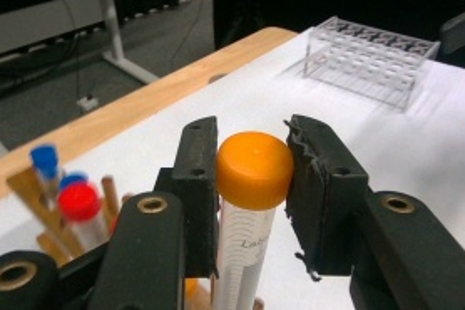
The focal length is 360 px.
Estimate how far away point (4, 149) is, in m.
1.373
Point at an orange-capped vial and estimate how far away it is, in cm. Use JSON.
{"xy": [255, 156], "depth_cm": 9.4}
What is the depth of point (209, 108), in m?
0.496
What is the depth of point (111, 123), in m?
0.506
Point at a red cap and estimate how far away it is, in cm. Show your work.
Position in the image: (79, 200)
Opposite edges: (65, 188), (92, 216)
Size in the image = √((92 - 65)² + (216 - 188)²) = 39 px
Real size ≈ 2.1 cm
Depth = focal length · real size / size in the image = 360 · 2.1 / 39 = 19.4 cm
